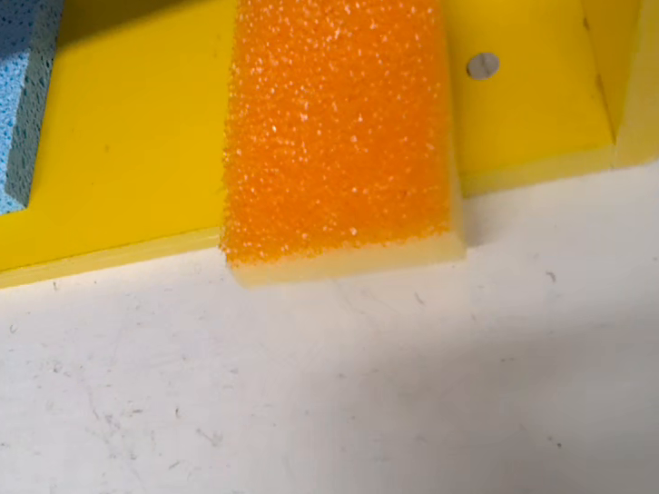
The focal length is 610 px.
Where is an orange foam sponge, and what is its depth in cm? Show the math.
Location: (342, 183)
Opposite edges: (229, 99), (449, 81)
Span in pixels = sqrt((449 - 229)^2 + (99 - 81)^2) = 221 px
Real span: about 6.9 cm
Distance = focal length * real span / span in pixels = 610 * 6.9 / 221 = 19.0 cm
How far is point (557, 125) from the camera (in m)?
0.177
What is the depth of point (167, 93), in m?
0.245
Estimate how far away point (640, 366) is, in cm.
15.7
